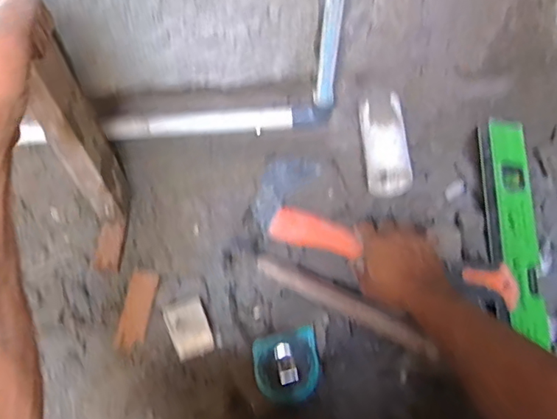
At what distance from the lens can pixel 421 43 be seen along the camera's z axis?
66.6 centimetres

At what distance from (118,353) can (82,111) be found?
0.321m

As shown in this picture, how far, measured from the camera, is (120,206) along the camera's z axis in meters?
0.788

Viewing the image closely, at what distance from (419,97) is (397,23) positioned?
12.4cm

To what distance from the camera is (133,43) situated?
0.608 metres

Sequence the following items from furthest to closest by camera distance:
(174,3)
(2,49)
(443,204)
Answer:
(443,204)
(174,3)
(2,49)

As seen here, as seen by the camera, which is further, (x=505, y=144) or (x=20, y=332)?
(x=505, y=144)

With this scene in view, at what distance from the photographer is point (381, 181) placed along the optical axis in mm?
721

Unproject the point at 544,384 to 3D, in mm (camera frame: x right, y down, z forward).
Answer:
(208, 136, 406)

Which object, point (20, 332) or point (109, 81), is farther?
point (109, 81)

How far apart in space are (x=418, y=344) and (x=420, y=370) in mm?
90

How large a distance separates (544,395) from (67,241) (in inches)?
26.53

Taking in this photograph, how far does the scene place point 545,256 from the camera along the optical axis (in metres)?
0.722

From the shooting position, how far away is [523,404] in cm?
41.2

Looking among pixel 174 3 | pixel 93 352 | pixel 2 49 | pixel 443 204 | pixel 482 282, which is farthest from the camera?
pixel 443 204

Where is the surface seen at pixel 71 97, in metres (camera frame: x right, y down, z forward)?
(-0.249, -0.134, 0.625)

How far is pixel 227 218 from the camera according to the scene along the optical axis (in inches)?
31.78

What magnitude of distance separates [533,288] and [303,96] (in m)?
0.403

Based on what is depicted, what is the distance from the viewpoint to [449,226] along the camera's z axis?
2.383 feet

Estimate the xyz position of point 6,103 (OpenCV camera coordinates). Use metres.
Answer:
(-0.177, -0.069, 0.340)

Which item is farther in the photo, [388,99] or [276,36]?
[388,99]

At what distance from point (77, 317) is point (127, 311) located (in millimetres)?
73

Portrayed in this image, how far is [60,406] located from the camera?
0.674 metres
